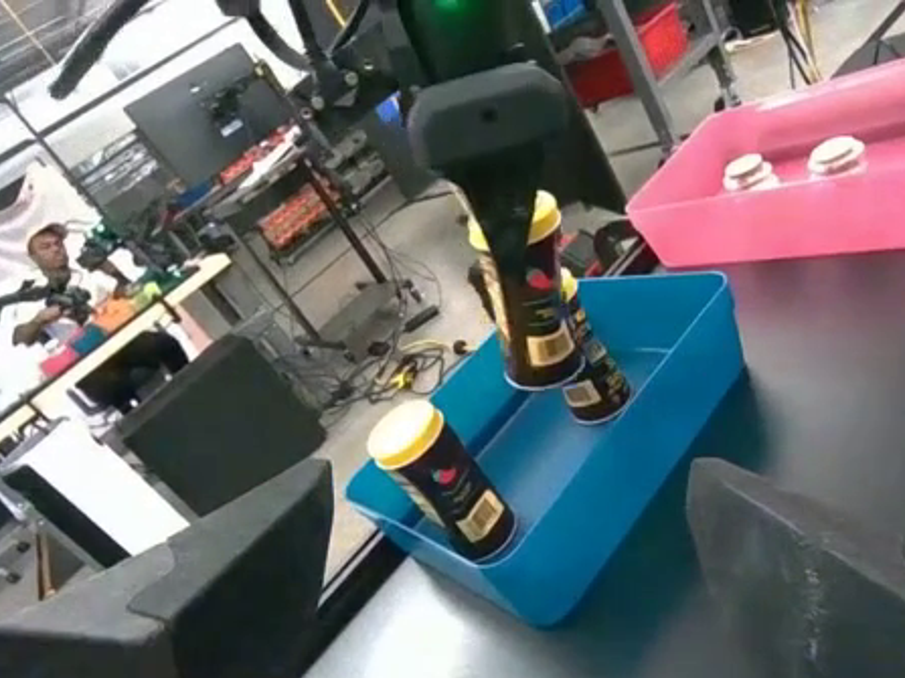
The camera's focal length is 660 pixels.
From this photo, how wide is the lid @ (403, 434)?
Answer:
4.7 cm
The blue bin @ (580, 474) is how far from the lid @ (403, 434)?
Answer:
11.1 cm
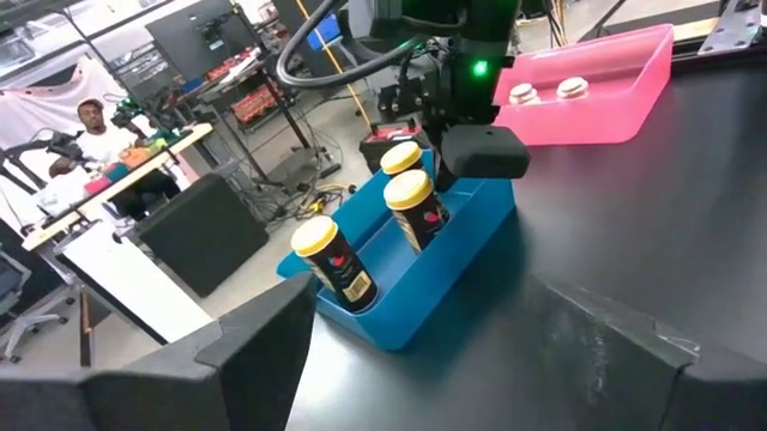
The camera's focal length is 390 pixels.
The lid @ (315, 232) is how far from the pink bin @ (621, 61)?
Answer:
50.4 cm
